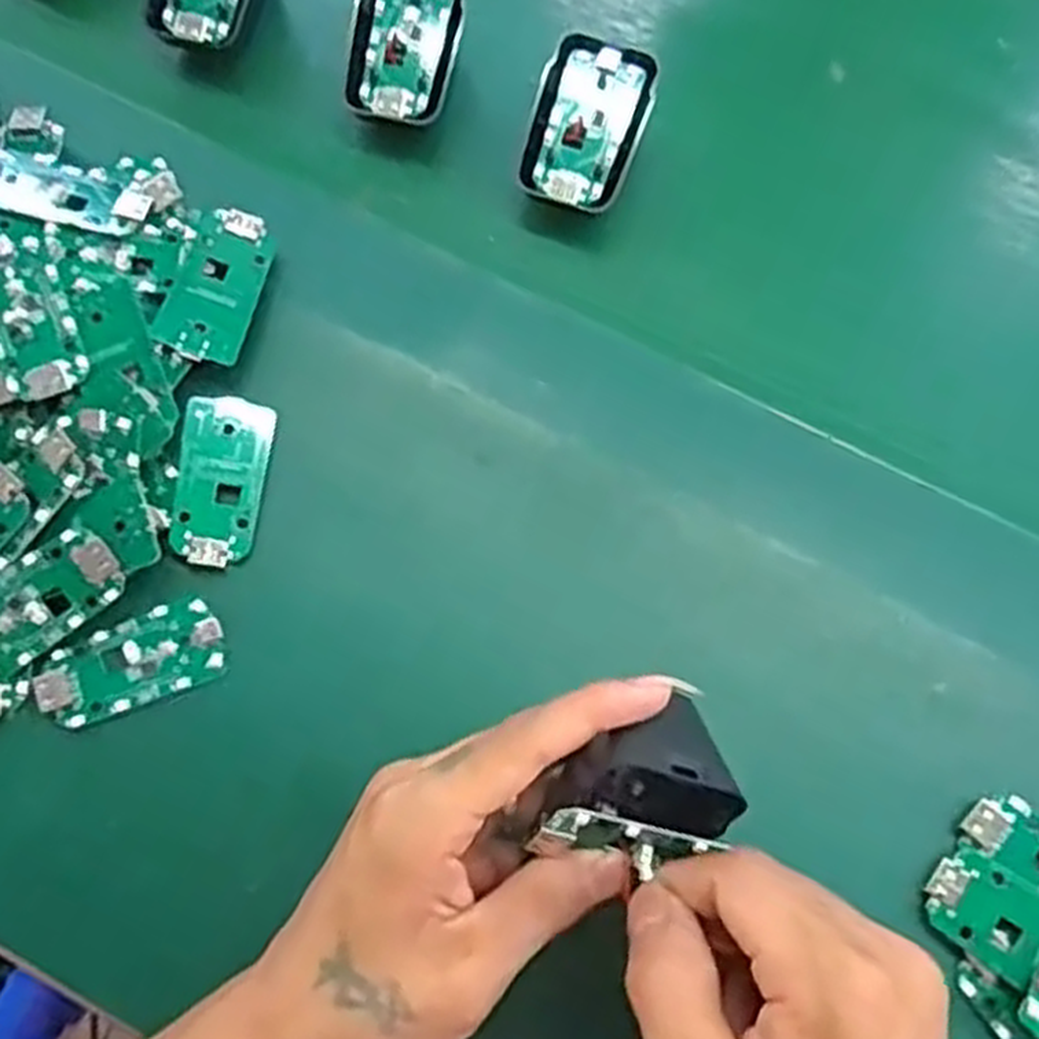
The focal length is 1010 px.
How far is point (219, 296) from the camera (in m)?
0.384
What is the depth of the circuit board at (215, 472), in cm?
37.1
